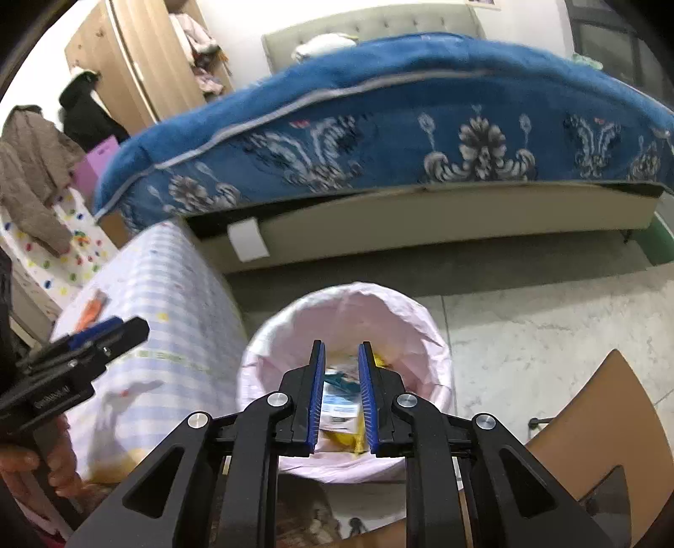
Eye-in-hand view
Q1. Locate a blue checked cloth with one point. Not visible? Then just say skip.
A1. (177, 295)

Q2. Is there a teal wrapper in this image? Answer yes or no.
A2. yes

